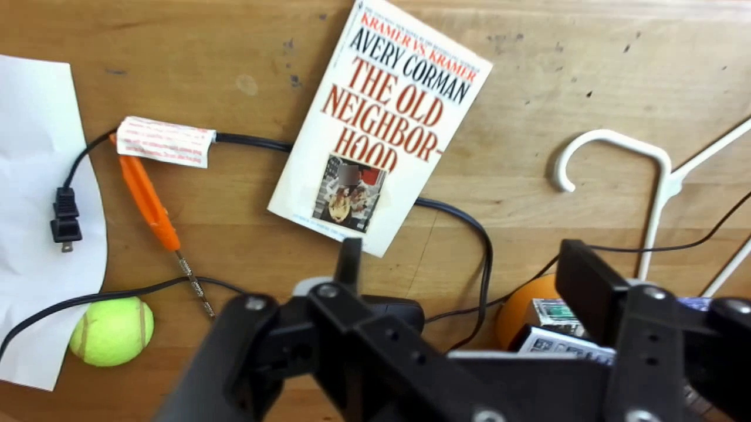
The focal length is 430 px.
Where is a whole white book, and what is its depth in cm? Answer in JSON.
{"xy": [384, 125], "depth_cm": 32.8}
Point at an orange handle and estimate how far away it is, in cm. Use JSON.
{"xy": [149, 201], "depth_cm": 33.0}
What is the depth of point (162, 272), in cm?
40.0
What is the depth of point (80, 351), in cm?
36.1
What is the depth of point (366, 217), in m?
0.357
